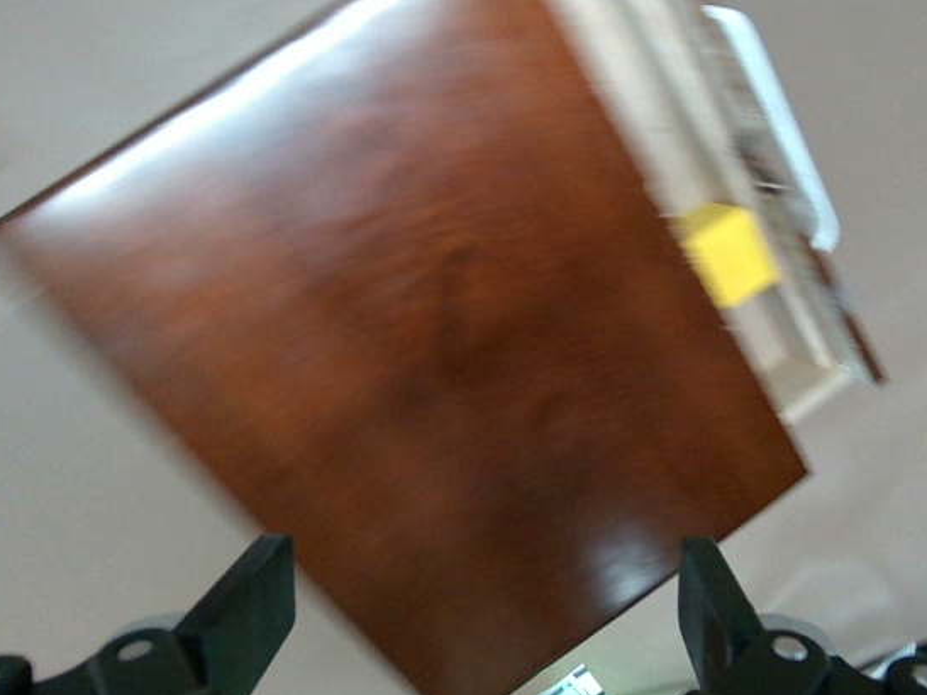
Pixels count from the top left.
1. Is the yellow block less than 60 centimeters from the gripper's fingertips? True or false?
True.
